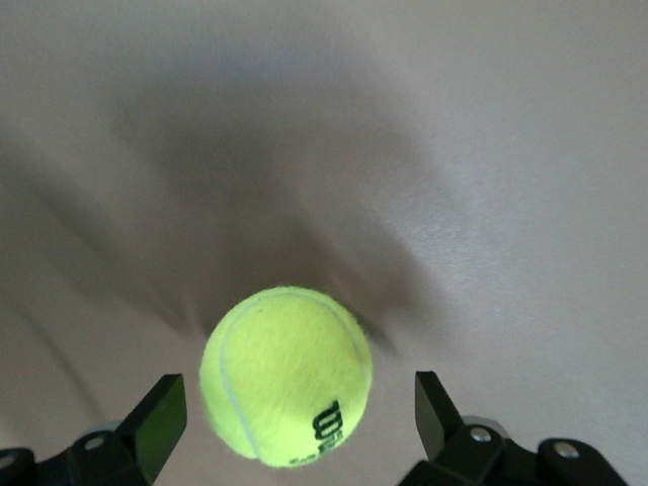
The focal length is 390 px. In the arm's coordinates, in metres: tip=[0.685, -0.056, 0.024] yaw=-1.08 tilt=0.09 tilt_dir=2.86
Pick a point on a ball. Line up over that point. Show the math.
Ball: pixel (286, 376)
Spot straight below the gripper: (300, 387)
Gap right in the image ≈ 0.000 m
Gap up in the image ≈ 0.026 m
Image right, in the arm's axes = (cos(yaw), sin(yaw)) = (cos(-1.08), sin(-1.08)) = (0.471, -0.882)
Image up, in the arm's axes = (-sin(yaw), cos(yaw)) = (0.882, 0.471)
Move = gap right · image right + gap up · image up = 0.000 · (0.471, -0.882) + 0.026 · (0.882, 0.471) = (0.023, 0.012) m
Target = tip + move = (0.685, -0.056) + (0.023, 0.012) = (0.708, -0.044) m
Distance to move = √(0.023² + 0.012²) = 0.026 m
Lined up before moving (within 0.02 m)? 0.026 ≥ 0.02, so no
